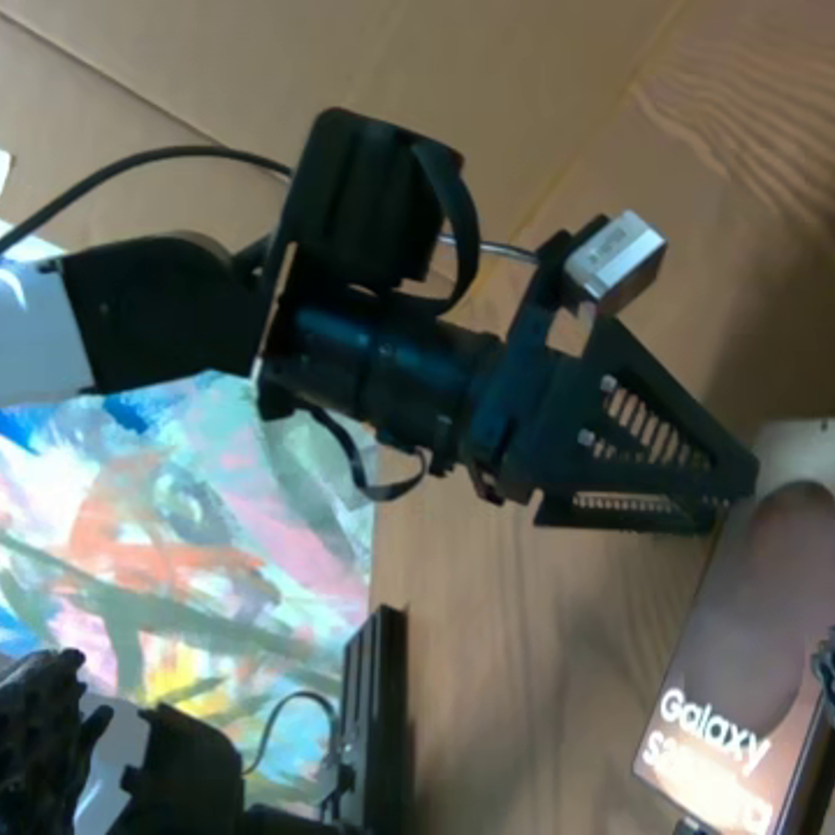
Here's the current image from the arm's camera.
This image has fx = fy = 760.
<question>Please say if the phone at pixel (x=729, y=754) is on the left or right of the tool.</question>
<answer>Hmm, right.</answer>
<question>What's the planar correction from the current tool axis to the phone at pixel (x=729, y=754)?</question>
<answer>Go 10.5 cm to the right and 14.6 cm down.</answer>
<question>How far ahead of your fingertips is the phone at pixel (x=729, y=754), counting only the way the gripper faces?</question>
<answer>Looks like 11.8 cm.</answer>
